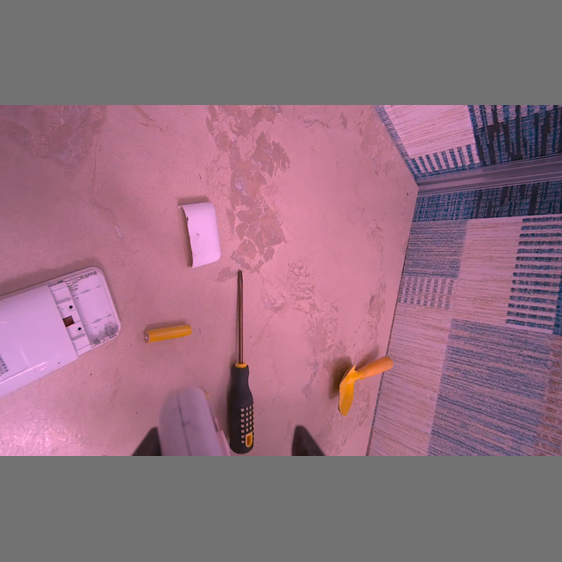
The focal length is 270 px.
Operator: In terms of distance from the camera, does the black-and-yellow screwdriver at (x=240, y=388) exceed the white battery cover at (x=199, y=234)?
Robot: yes
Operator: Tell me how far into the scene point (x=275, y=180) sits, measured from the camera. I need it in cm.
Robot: 33.2
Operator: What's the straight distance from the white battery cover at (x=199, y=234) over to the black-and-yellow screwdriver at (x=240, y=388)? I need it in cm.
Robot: 16.4
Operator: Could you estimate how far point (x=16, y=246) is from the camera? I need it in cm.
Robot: 14.4
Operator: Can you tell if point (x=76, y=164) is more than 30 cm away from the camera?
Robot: no
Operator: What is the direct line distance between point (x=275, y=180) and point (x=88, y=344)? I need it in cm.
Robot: 25.8
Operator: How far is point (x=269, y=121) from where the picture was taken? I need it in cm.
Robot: 31.5
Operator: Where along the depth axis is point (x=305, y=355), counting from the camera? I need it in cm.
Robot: 41.9
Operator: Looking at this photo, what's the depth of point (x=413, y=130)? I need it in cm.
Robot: 61.3
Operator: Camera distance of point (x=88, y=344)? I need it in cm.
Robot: 17.1
